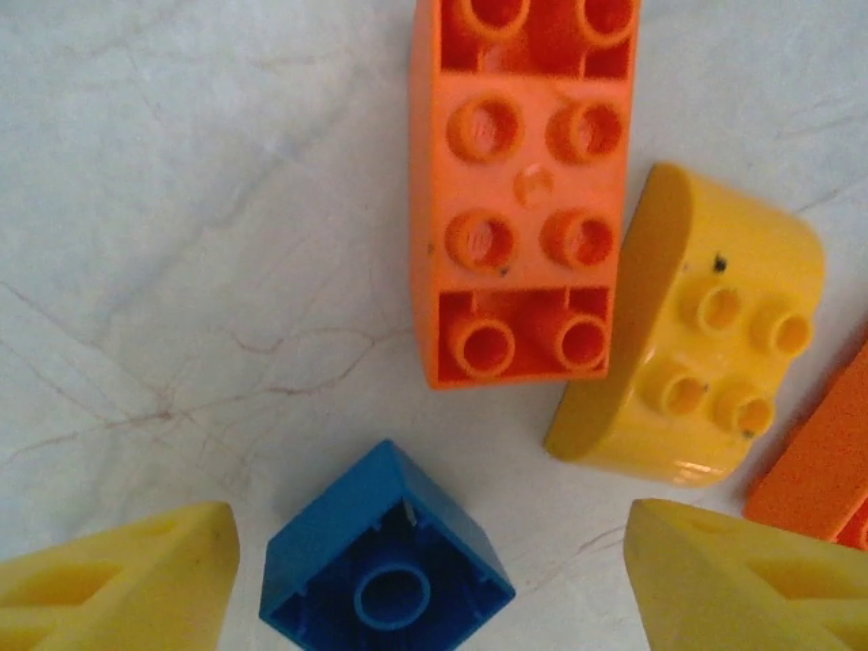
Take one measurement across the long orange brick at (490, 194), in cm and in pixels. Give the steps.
Actual size ≈ 3.4 cm
Opposite edges: (411, 194), (625, 194)
Size in pixels = 625 - 411 = 214 px
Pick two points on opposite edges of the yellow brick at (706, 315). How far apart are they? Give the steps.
Actual size ≈ 5.7 cm
Opposite edges: (643, 477), (752, 198)
Size in pixels = sqrt((752 - 643)^2 + (477 - 198)^2) = 300 px
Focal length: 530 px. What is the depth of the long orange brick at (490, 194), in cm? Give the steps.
Distance from the camera = focal length * actual size / size in pixels = 530 * 3.4 / 214 = 8.4 cm
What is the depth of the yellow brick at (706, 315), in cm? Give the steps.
Distance from the camera = focal length * actual size / size in pixels = 530 * 5.7 / 300 = 10.1 cm
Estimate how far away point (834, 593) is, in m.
0.065
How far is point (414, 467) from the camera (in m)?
0.102
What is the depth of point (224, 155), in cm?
8.8
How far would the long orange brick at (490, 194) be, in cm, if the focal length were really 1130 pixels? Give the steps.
Distance from the camera = focal length * actual size / size in pixels = 1130 * 3.4 / 214 = 18.0 cm
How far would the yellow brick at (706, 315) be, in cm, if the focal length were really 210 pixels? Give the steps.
Distance from the camera = focal length * actual size / size in pixels = 210 * 5.7 / 300 = 4.0 cm
